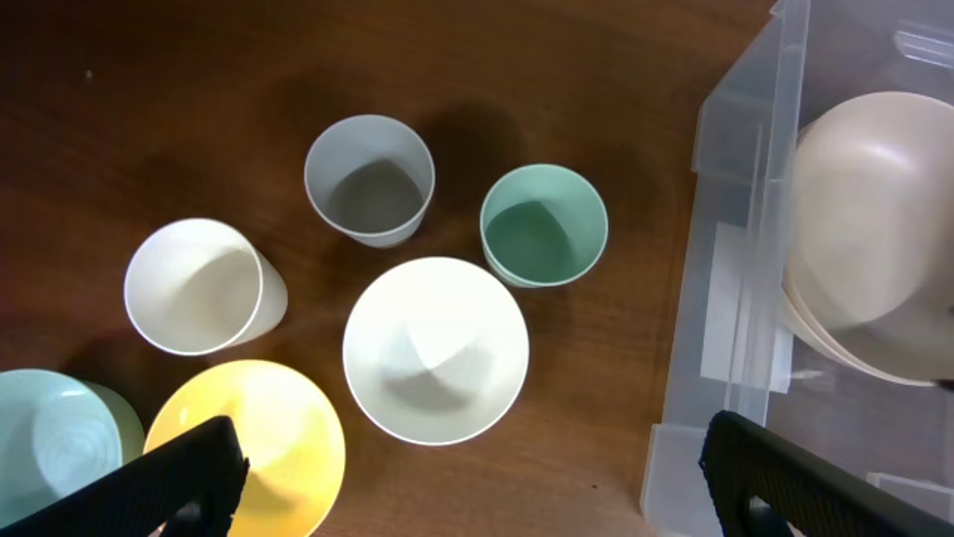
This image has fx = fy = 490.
If a scanner swept across the photo starting from its right edge, which would it reach first, the white cup at (206,293) or the green cup at (544,221)?
[1] the green cup
[2] the white cup
1
To keep the part of the yellow bowl at (254,390) in the shot while discarding one half, left or right, which half goes?
[1] left
[2] right
2
Rotating the image by a full turn, which half holds the yellow bowl at (254,390), right or left?
[1] left
[2] right
1
If the white cup at (206,293) slid straight toward the gripper, which way would it move across this image, left or right?
[1] left
[2] right
2
